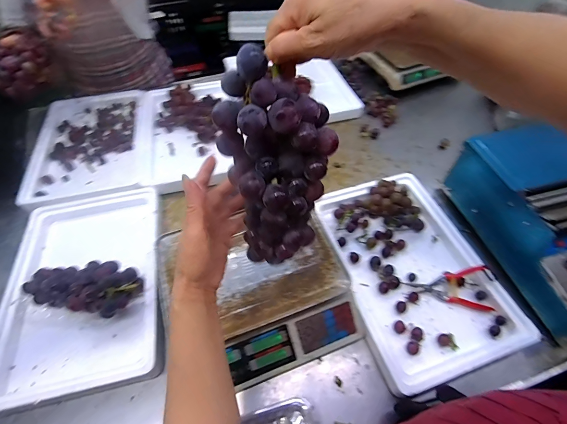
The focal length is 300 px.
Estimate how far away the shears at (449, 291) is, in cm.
63.3
